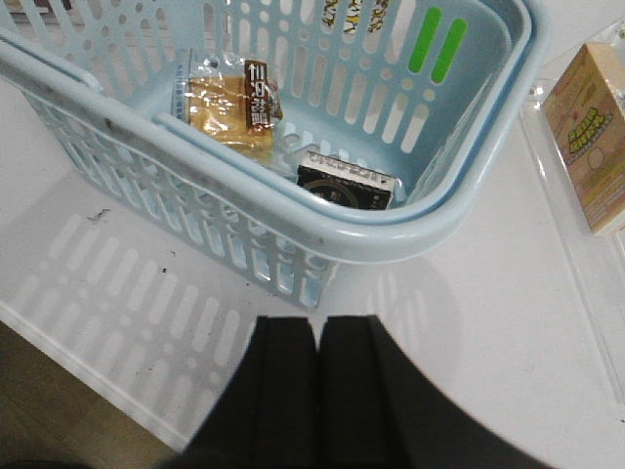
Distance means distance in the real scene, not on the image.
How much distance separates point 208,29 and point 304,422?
1.460 feet

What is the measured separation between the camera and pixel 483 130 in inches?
9.09

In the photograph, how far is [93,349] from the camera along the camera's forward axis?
13.45 inches

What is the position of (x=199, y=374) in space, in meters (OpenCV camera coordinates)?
(-0.077, 0.106, 0.340)

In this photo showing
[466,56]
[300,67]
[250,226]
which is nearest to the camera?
[250,226]

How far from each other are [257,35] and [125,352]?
11.03 inches

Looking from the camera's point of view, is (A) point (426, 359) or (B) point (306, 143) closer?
(A) point (426, 359)

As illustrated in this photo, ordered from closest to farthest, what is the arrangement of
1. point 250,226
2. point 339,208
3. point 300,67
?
point 339,208 → point 250,226 → point 300,67

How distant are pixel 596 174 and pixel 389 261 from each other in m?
0.306

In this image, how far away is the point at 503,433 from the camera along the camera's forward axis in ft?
1.113

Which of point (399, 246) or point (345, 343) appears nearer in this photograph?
point (345, 343)

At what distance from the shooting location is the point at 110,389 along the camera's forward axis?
329 millimetres

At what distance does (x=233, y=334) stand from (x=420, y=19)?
261mm

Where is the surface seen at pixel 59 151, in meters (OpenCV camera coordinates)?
(-0.219, -0.062, 0.424)

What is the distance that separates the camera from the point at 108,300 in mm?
361

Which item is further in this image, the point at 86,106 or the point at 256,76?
the point at 256,76

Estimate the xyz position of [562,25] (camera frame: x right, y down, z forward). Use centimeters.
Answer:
(30.9, -24.0, 59.1)

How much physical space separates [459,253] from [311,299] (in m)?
0.147

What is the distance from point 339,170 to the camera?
36.5 cm

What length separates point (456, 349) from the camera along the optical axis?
1.205 feet

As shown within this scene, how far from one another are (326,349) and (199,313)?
278 millimetres

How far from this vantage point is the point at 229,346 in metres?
0.351

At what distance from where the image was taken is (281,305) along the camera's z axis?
0.371m
